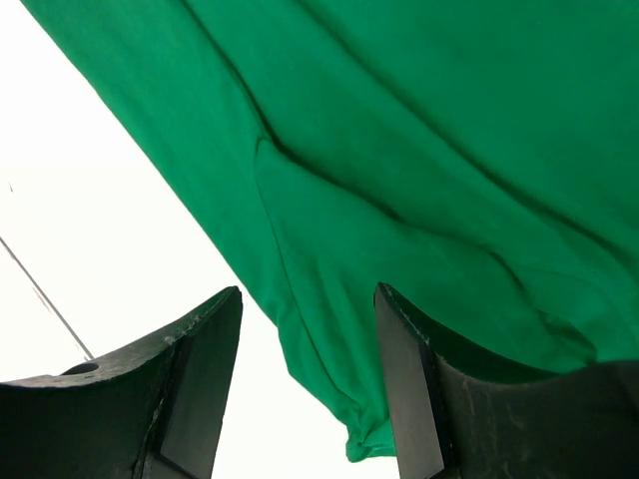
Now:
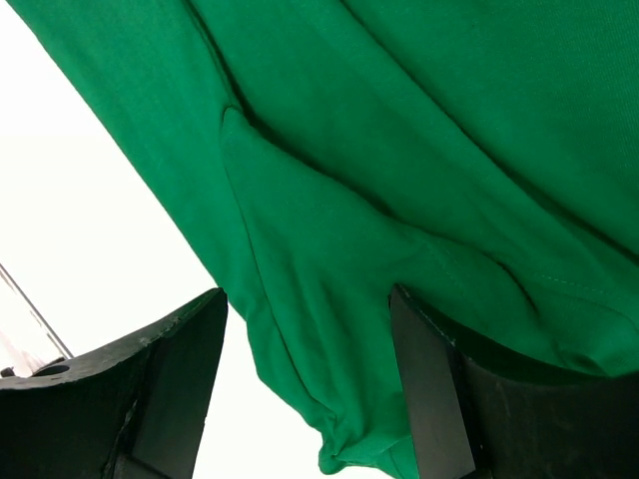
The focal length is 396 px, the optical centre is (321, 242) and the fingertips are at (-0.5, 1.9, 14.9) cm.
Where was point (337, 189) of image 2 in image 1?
[354, 199]
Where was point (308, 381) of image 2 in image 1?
[333, 375]
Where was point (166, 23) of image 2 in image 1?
[207, 76]
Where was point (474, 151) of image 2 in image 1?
[462, 162]
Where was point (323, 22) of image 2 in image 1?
[335, 69]
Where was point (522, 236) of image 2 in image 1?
[507, 228]
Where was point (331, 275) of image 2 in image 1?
[350, 275]
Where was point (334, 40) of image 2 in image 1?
[346, 82]
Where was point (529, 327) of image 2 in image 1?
[522, 304]
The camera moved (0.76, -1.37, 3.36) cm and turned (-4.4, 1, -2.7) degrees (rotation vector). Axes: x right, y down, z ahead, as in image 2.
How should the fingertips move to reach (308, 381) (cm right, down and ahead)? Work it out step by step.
In image 1: (333, 375)
Lens distortion: small
Without the rotation = (333, 375) rotated by (4.4, -1, 2.7) degrees = (320, 342)
Parallax in y = 342 - 381 = -39 px
Pixels from centre = 342 - 242 = 100 px
Depth = (focal length · move down - pixels from centre · move ahead) / parallax = (396 · (-1.37) - 100 · 3.36) / (-39) = (-542.52 - 336) / (-39) = -878.52 / (-39) = 22.5 cm
Right of the camera = (x - centre x) · depth / focal length = (308 - 321) · 22.5 / 396 = -0.7 cm
Down from the camera = (y - centre y) · depth / focal length = (381 - 242) · 22.5 / 396 = 7.9 cm
Offset = (right, down, depth) - fingertips = (-0.7, 7.9, 22.5) - (-0.5, 1.9, 14.9) = (-0.2, 6.0, 7.6) cm
Would the fingertips close on that exact spot? no
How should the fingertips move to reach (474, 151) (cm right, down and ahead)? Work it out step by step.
In image 1: (462, 162)
Lens distortion: small
Without the rotation = (462, 162) rotated by (4.4, -1, 2.7) degrees = (461, 137)
Parallax in y = 137 - 151 = -14 px
Pixels from centre = 137 - 242 = -105 px
Depth = (focal length · move down - pixels from centre · move ahead) / parallax = (396 · (-1.37) - (-105) · 3.36) / (-14) = (-542.52 - (-352.8)) / (-14) = -189.72 / (-14) = 13.6 cm
Right of the camera = (x - centre x) · depth / focal length = (474 - 321) · 13.6 / 396 = 5.3 cm
Down from the camera = (y - centre y) · depth / focal length = (151 - 242) · 13.6 / 396 = -3.1 cm
Offset = (right, down, depth) - fingertips = (5.3, -3.1, 13.6) - (-0.5, 1.9, 14.9) = (5.8, -5.0, -1.3) cm
Would the fingertips close on that exact spot? no
